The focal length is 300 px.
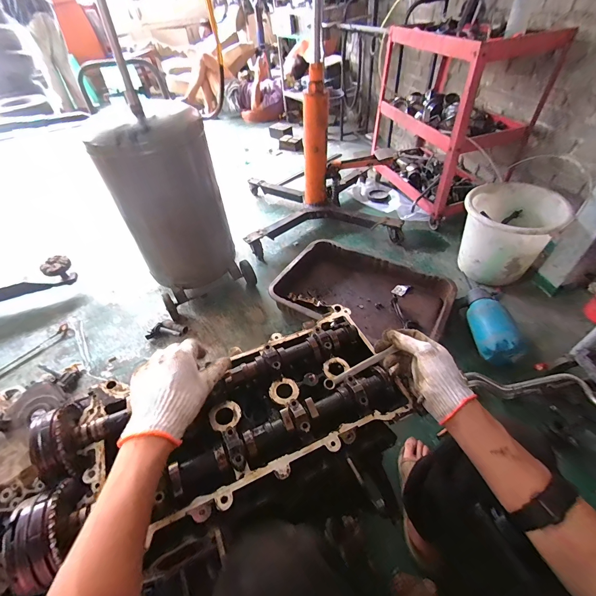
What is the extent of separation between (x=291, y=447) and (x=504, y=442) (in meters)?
0.26

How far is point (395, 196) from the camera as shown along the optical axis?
5.997ft

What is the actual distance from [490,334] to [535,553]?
0.83m

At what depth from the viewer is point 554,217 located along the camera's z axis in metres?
1.28

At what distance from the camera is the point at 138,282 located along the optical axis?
1.44m

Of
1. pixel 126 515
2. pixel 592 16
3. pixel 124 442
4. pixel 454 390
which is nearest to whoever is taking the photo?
pixel 126 515

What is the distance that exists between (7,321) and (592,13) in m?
2.56

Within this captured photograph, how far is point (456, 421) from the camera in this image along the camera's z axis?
39.2 cm

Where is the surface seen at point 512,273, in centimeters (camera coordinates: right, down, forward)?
(90.8, -10.3, 128.0)

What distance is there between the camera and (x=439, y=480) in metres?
0.53

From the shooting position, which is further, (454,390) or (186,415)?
(454,390)

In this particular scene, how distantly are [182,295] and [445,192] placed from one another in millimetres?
1334

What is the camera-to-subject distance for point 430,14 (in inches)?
64.22

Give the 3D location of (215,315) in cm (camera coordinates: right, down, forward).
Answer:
(-34.3, 7.5, 125.7)

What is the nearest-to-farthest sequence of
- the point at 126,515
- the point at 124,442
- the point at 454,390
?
1. the point at 126,515
2. the point at 124,442
3. the point at 454,390

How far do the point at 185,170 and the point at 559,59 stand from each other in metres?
1.46

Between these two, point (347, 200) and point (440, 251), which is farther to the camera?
point (347, 200)

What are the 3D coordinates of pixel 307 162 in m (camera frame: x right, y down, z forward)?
(0.049, -0.695, 1.549)

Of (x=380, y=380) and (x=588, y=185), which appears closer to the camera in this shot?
(x=380, y=380)

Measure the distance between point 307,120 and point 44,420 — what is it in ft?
4.74

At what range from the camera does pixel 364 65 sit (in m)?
2.30

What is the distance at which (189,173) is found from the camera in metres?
1.05

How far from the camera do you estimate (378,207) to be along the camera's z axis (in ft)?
5.98
